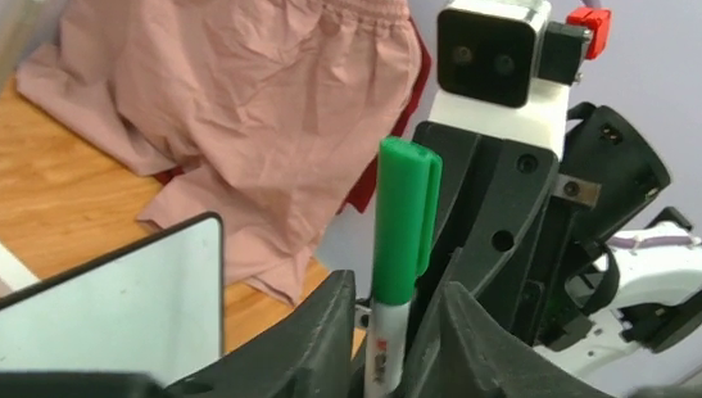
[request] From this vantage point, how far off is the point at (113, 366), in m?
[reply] It's about 0.411 m away.
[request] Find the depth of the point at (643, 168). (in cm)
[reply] The depth is 27.1 cm.
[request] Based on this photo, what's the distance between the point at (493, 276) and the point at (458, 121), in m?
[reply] Roughly 0.073 m.
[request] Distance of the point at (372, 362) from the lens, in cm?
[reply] Roughly 14.3 cm.
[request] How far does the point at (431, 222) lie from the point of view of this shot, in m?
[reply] About 0.128 m from the camera.
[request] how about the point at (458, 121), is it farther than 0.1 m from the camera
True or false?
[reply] true
